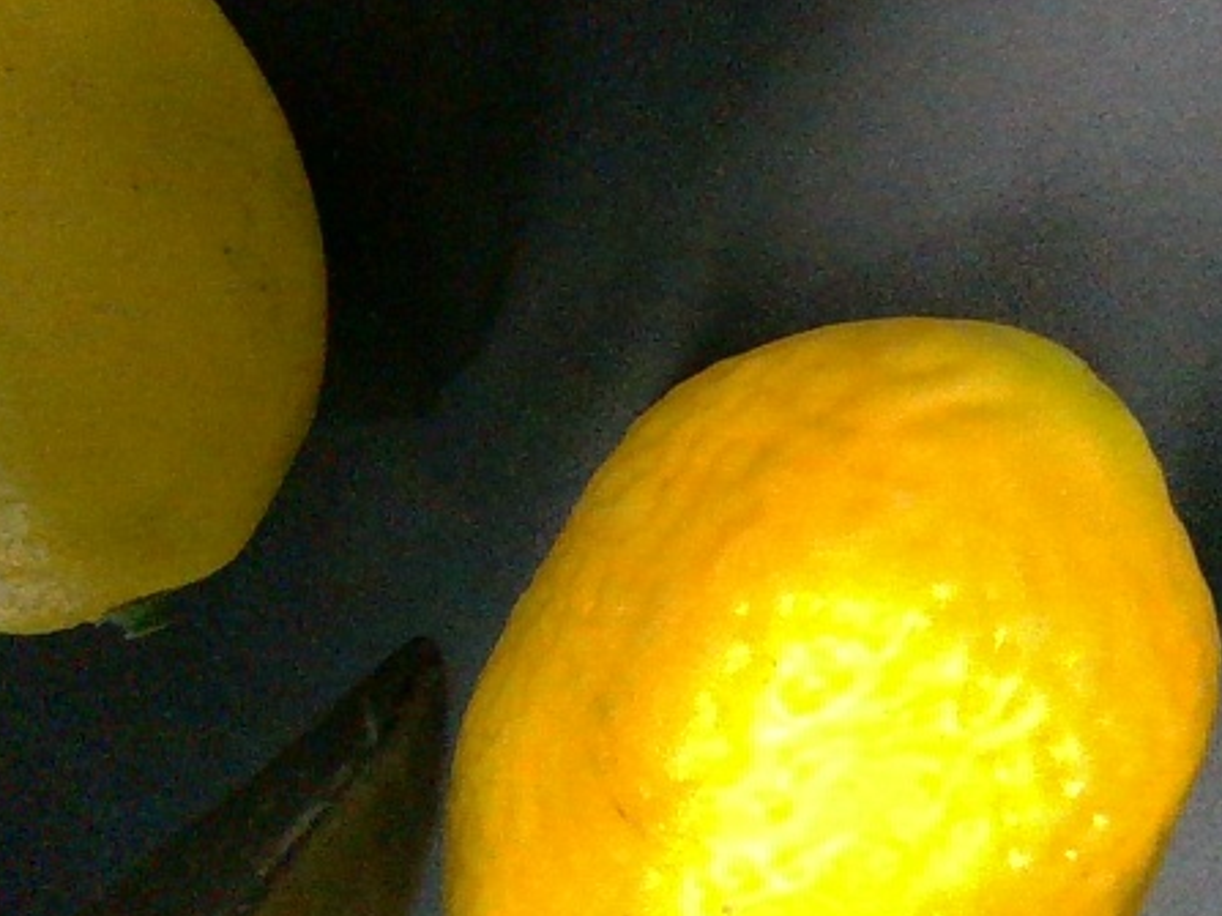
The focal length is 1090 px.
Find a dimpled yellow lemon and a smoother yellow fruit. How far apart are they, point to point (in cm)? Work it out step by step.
Dimpled yellow lemon: pixel (832, 597), depth ≈ 6.9 cm
Smoother yellow fruit: pixel (66, 239), depth ≈ 8.2 cm
Gap in the image plane ≈ 6.3 cm
Depth gap = 8.2 - 6.9 = 1.3 cm
Straight-line distance = √(gap in the image plane² + depth gap²) = √(6.3² + 1.3²) = 6.4 cm
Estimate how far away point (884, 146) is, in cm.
10.8
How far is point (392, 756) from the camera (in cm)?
8.4
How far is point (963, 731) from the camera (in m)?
0.069
